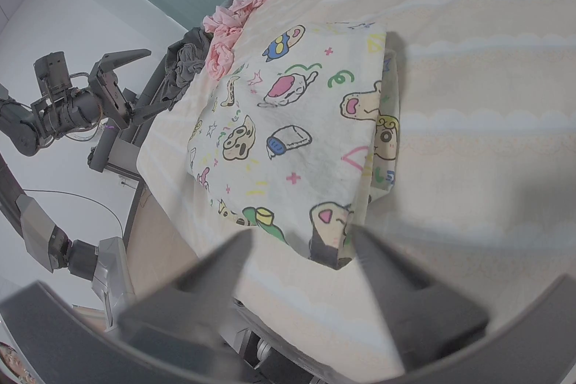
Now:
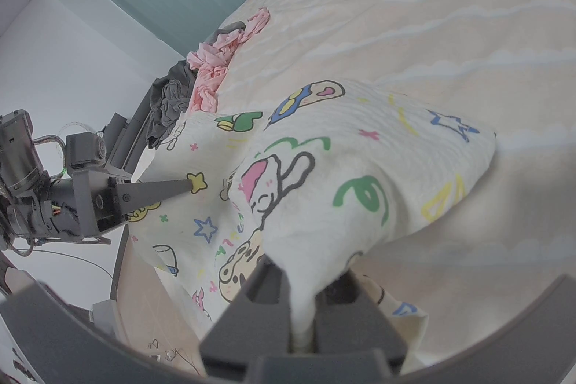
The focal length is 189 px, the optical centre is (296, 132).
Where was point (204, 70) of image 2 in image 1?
[220, 31]
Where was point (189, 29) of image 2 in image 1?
[199, 5]
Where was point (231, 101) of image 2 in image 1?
[248, 50]
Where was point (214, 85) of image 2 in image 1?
[230, 42]
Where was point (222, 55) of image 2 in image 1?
[238, 17]
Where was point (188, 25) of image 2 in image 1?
[198, 0]
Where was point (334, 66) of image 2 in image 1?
[343, 8]
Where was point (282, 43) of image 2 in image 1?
[296, 0]
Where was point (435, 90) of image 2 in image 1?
[425, 13]
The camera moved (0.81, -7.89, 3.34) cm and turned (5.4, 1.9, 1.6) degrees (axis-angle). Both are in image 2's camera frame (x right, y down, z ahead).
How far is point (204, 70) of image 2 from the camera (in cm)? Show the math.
Match in image 1: (220, 31)
Lens distortion: too large to triangulate
Depth by eye ≈ 52.2 cm
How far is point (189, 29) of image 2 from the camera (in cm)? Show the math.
Match in image 1: (199, 5)
Lens distortion: too large to triangulate
Depth by eye ≈ 177.9 cm
